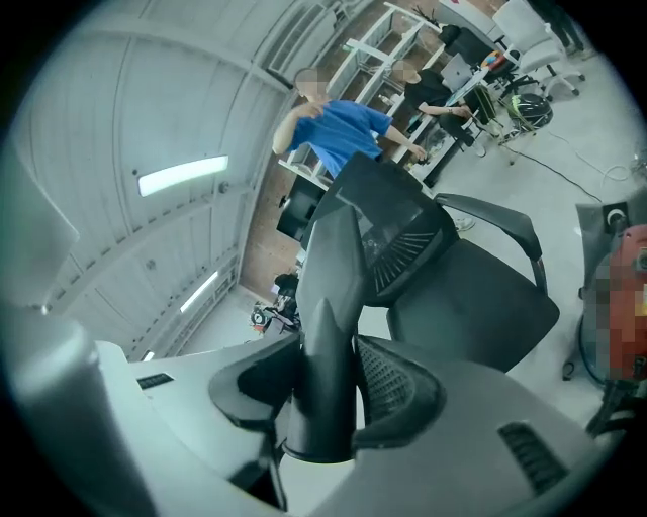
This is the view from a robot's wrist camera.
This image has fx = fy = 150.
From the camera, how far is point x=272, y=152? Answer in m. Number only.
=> 2.67
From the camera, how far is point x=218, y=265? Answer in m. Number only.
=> 3.76
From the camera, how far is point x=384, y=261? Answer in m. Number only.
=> 0.61
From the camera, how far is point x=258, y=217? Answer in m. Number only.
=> 3.68
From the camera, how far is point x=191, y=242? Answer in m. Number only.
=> 2.46
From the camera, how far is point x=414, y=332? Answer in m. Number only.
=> 0.50
